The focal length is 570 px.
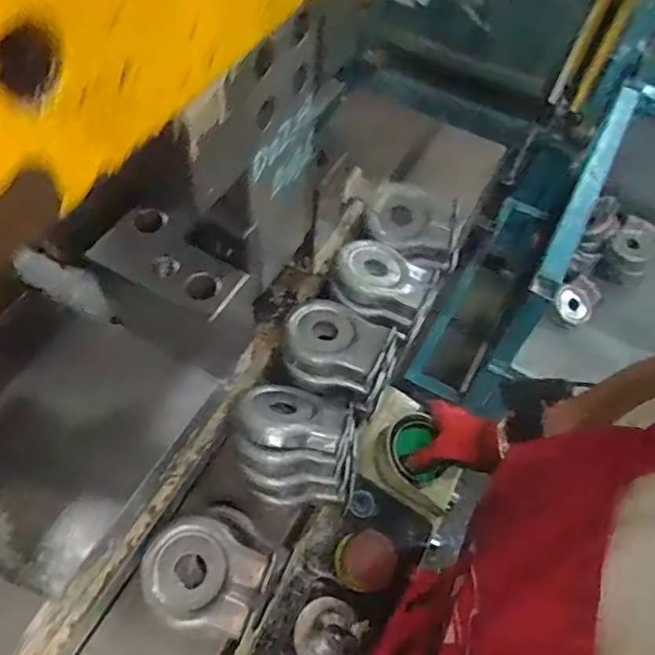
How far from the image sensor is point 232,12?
0.233m

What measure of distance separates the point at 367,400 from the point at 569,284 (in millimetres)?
715

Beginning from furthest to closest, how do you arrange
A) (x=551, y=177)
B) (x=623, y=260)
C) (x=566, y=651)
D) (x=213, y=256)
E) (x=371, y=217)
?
1. (x=551, y=177)
2. (x=623, y=260)
3. (x=371, y=217)
4. (x=213, y=256)
5. (x=566, y=651)

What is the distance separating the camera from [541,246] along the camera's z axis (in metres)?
1.748

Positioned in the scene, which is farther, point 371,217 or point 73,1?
point 371,217

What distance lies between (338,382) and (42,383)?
290mm

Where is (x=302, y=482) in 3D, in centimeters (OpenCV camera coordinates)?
(-2.5, 15.8, 58.2)

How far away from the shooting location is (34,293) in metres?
0.546

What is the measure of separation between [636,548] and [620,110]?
3.104ft

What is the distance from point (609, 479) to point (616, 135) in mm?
928

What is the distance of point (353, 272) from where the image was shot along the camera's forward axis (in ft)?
2.219

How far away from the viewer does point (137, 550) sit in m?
0.544

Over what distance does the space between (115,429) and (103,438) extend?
13mm

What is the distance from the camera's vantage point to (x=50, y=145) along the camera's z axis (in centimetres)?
17.8

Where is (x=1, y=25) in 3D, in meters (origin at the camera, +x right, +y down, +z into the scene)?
(-0.083, -0.077, 0.145)

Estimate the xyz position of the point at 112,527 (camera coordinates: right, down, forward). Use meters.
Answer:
(-0.181, 0.169, 0.483)

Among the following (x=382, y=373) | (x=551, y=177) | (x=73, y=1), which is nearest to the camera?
(x=73, y=1)

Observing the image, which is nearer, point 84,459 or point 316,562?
point 84,459

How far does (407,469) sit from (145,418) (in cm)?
28.0

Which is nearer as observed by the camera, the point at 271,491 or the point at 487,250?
the point at 271,491

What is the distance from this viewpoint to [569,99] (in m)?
0.852

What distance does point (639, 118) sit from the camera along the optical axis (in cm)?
97.5

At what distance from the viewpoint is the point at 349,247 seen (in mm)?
672
